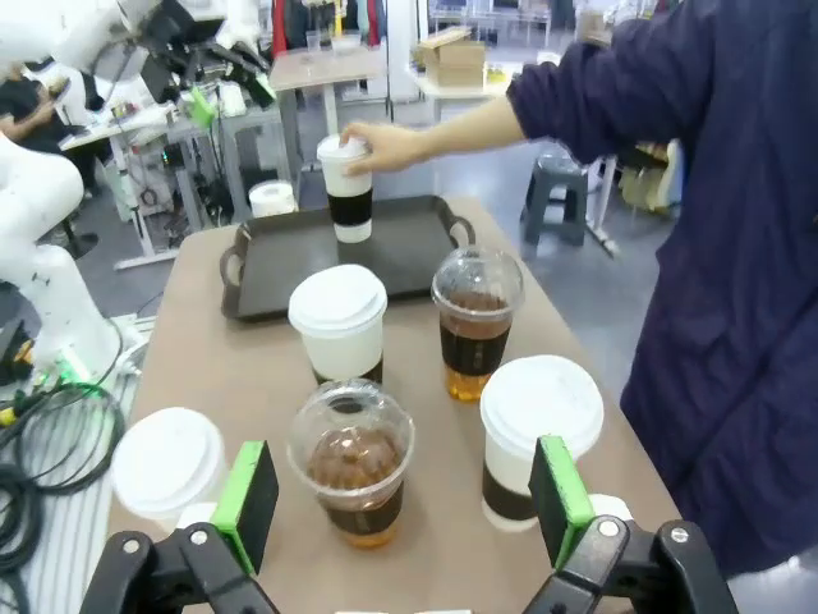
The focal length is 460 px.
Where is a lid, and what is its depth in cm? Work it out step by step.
Location: (534, 397)
Edges: (480, 403), (602, 409)
Span in the image = sqrt((602 - 480)**2 + (409 - 403)**2) = 122 px
Actual span ~ 8.6 cm
Distance = focal length * actual span / span in the image = 460 * 8.6 / 122 = 32.4 cm
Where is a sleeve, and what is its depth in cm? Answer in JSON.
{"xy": [640, 88], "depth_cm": 41.2}
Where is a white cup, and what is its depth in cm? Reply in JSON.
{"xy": [169, 467], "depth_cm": 26.9}
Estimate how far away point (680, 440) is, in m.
0.446
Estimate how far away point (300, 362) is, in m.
0.578
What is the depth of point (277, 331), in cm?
62.3
